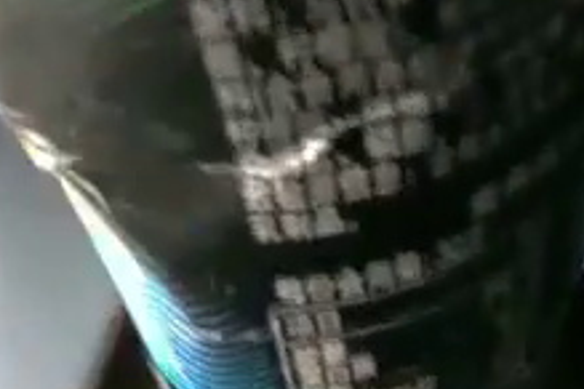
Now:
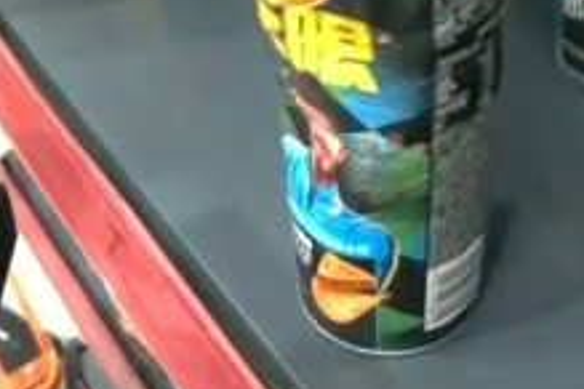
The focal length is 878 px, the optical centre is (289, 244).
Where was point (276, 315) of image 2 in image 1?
out of view
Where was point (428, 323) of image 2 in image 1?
out of view
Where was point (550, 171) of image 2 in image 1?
out of view
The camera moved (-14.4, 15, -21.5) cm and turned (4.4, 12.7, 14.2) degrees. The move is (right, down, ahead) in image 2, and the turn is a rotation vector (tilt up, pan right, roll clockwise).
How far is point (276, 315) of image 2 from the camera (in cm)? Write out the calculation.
In image 1: out of view, so can't triangulate
Depth by eye ≈ 31.4 cm
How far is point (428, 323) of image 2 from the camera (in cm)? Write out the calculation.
In image 1: out of view, so can't triangulate
Depth by eye ≈ 28.9 cm
